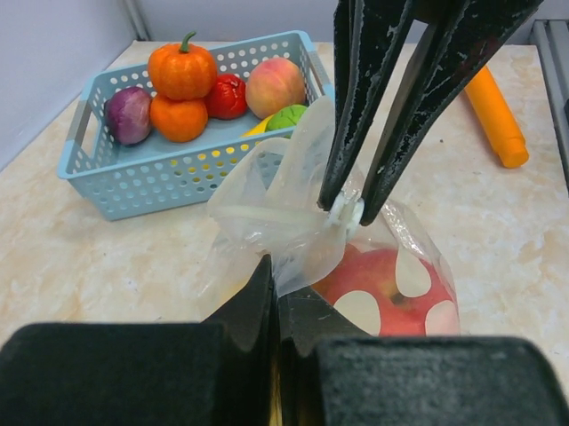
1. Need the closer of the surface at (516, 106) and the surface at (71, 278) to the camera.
the surface at (71, 278)
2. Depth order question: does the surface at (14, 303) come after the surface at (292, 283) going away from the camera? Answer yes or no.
yes
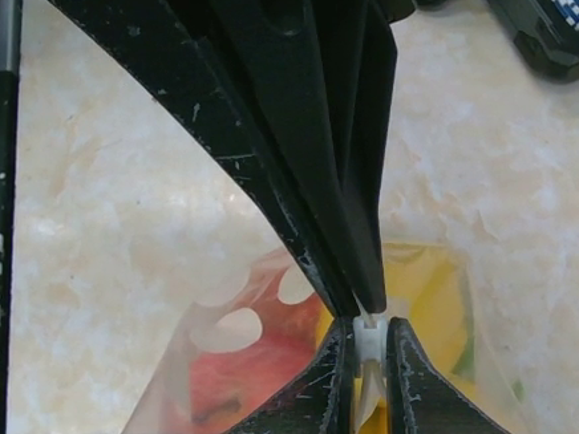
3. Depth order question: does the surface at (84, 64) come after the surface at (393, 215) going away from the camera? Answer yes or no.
yes
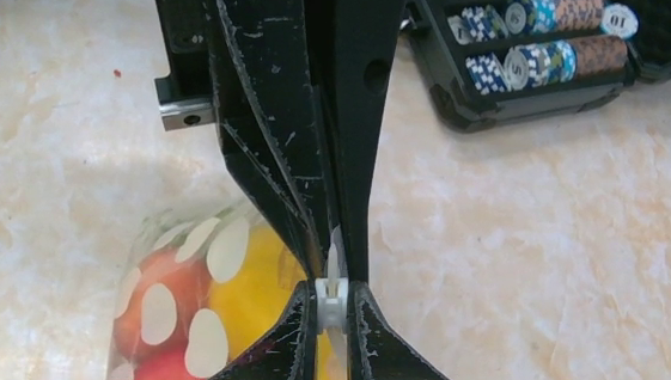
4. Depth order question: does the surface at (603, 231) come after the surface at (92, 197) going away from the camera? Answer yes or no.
yes
